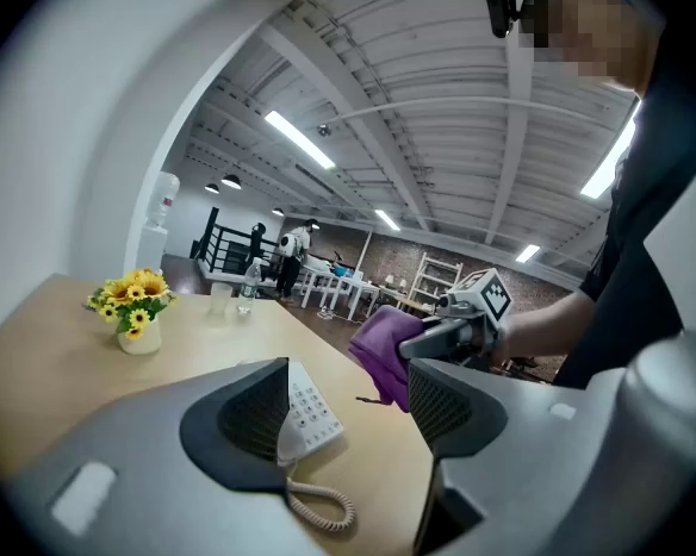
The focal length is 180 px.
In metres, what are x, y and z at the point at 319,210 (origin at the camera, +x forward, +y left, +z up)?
(5.737, 0.931, 2.274)

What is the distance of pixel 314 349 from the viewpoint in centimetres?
62.0

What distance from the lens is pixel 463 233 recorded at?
4.23 metres

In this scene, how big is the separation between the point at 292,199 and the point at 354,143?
11.417 ft

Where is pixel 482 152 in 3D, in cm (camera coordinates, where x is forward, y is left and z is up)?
(162.1, -163.9, 151.8)

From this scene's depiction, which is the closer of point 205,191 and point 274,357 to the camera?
point 274,357

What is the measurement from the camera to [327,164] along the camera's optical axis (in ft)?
8.07

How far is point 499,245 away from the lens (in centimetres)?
368.1

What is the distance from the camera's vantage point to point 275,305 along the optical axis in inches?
35.18

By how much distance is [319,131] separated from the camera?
1748 mm

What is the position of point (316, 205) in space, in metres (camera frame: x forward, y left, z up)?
(5.261, 0.970, 2.247)

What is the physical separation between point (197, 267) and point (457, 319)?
4.50 metres

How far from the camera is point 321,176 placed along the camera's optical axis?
3.72 meters

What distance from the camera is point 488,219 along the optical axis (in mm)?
3031

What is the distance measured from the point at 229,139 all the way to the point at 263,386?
17.430 feet

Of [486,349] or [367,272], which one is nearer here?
[486,349]

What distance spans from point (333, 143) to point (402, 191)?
1.50m

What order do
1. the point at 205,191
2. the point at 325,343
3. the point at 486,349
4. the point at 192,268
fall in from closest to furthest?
the point at 486,349 → the point at 325,343 → the point at 192,268 → the point at 205,191

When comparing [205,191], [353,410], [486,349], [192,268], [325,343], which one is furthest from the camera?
[205,191]

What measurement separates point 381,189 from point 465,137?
2417 mm

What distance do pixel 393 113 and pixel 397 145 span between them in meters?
0.58

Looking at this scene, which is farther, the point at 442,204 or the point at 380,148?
the point at 442,204

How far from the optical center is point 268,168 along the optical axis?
13.300 ft
